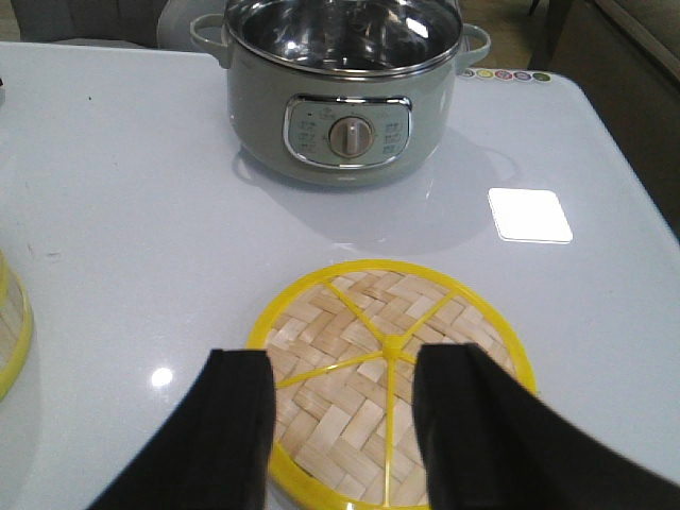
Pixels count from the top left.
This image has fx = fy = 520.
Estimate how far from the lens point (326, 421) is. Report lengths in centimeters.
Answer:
Approximately 34.7 centimeters.
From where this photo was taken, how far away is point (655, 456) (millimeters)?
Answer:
Point (655, 456) sits about 380 millimeters away.
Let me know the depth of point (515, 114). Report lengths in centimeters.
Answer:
69.2 centimeters.
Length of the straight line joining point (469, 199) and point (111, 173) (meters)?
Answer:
About 0.382 meters, straight-line.
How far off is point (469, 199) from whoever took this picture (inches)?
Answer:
The depth is 22.3 inches.
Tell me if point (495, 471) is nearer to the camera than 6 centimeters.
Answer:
no
